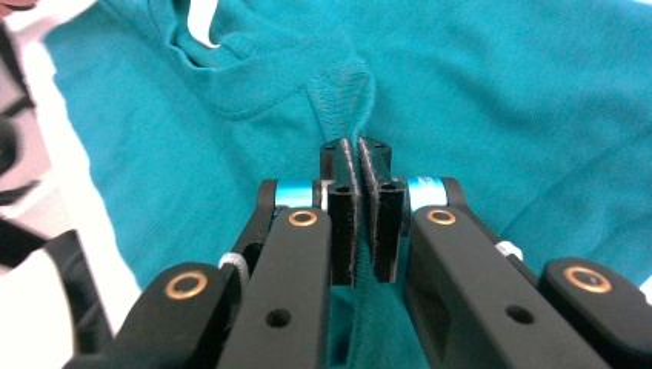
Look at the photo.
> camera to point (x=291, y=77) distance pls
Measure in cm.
About 15.9 cm
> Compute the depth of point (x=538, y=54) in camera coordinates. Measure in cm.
About 11.8 cm
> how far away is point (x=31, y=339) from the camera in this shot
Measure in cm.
About 24.4 cm
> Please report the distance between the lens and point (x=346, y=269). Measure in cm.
About 9.1 cm
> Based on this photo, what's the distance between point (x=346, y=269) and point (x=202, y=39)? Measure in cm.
About 16.6 cm
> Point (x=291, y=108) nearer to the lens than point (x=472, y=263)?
No
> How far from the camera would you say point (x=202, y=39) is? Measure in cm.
About 19.2 cm
